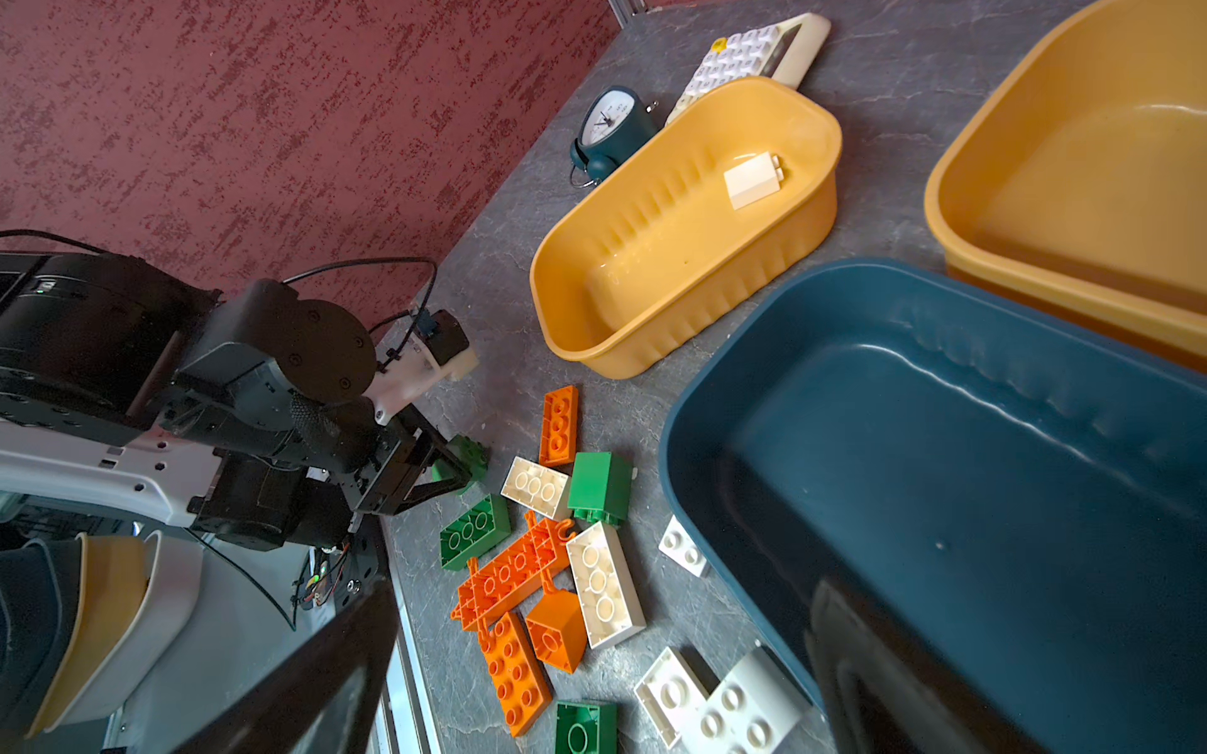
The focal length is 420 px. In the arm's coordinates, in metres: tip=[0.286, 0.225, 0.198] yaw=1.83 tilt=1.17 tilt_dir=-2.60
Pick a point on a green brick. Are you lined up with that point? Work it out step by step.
Green brick: at (479, 529)
Where the gripper would land if lowered vertically: (787, 659)
Gap right in the picture ≈ -0.223 m
Gap up in the picture ≈ 0.089 m
Picture right, in the arm's axes = (cos(yaw), sin(yaw)) = (cos(1.83), sin(1.83)) = (-0.256, 0.967)
Picture up, in the arm's axes = (-sin(yaw), cos(yaw)) = (-0.967, -0.256)
Move = gap right * picture right + gap up * picture up = -0.223 * (-0.256, 0.967) + 0.089 * (-0.967, -0.256) = (-0.029, -0.238) m
Target = tip + move = (0.286, 0.225) + (-0.029, -0.238) = (0.257, -0.013) m
Distance to move = sqrt((-0.029)^2 + (-0.238)^2) = 0.240 m
Lined up (within 0.02 m)? 0.240 >= 0.02, so no
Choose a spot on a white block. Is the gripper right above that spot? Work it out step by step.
White block: at (613, 619)
Where the gripper would land if lowered vertically: (787, 659)
Gap right in the picture ≈ -0.095 m
Gap up in the picture ≈ 0.021 m
Picture right, in the arm's axes = (cos(yaw), sin(yaw)) = (cos(1.83), sin(1.83)) = (-0.256, 0.967)
Picture up, in the arm's axes = (-sin(yaw), cos(yaw)) = (-0.967, -0.256)
Move = gap right * picture right + gap up * picture up = -0.095 * (-0.256, 0.967) + 0.021 * (-0.967, -0.256) = (0.004, -0.097) m
Target = tip + move = (0.286, 0.225) + (0.004, -0.097) = (0.290, 0.128) m
Distance to move = sqrt(0.004^2 + (-0.097)^2) = 0.097 m
Lined up (within 0.02 m)? 0.097 >= 0.02, so no
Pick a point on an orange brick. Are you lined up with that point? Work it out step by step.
Orange brick: at (522, 687)
Where the gripper would land if lowered vertically: (787, 659)
Gap right in the picture ≈ -0.174 m
Gap up in the picture ≈ -0.012 m
Picture right, in the arm's axes = (cos(yaw), sin(yaw)) = (cos(1.83), sin(1.83)) = (-0.256, 0.967)
Picture up, in the arm's axes = (-sin(yaw), cos(yaw)) = (-0.967, -0.256)
Move = gap right * picture right + gap up * picture up = -0.174 * (-0.256, 0.967) + (-0.012) * (-0.967, -0.256) = (0.056, -0.165) m
Target = tip + move = (0.286, 0.225) + (0.056, -0.165) = (0.342, 0.060) m
Distance to move = sqrt(0.056^2 + (-0.165)^2) = 0.174 m
Lined up (within 0.02 m)? 0.174 >= 0.02, so no
